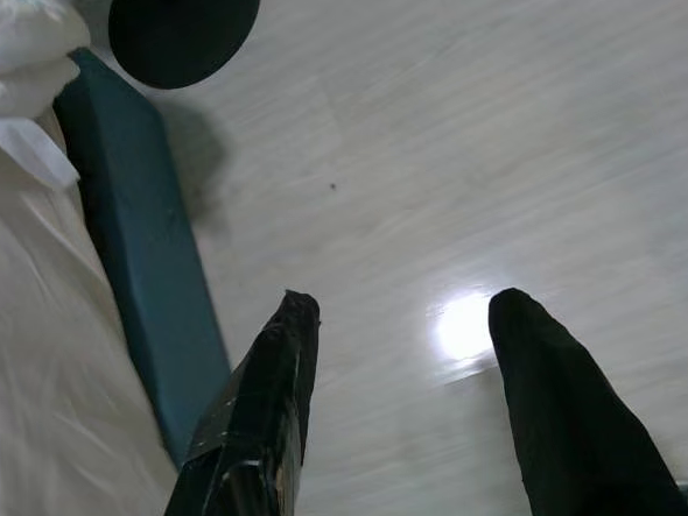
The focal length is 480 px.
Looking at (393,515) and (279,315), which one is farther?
(393,515)

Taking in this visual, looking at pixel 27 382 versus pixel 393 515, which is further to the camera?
pixel 393 515

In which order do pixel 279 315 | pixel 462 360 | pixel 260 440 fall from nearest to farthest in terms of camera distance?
pixel 260 440 → pixel 279 315 → pixel 462 360

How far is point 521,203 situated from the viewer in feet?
2.41

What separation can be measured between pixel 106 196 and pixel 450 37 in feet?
2.01

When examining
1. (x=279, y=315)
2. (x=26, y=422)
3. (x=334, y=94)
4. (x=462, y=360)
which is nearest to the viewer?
(x=279, y=315)

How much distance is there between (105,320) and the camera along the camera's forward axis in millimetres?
544

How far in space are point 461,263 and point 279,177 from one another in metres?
0.37

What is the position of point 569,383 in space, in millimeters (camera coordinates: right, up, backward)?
(35, -19, -72)

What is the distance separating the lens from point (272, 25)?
0.95m

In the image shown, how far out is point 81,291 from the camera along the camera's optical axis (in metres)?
0.52

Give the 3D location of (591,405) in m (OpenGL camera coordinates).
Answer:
(0.036, -0.022, -0.068)

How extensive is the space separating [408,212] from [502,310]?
2.310ft

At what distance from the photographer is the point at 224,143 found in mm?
948

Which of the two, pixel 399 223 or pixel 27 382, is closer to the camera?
pixel 27 382

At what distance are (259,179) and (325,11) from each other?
13.60 inches

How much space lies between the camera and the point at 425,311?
75.3 centimetres

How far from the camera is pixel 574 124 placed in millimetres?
756

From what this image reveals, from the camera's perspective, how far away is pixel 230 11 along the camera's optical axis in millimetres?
933

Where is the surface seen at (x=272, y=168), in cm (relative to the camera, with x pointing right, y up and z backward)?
(-13.3, 16.7, -89.5)

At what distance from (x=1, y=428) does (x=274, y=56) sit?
0.77 metres

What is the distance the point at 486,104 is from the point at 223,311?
23.17 inches

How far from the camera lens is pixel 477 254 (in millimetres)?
738
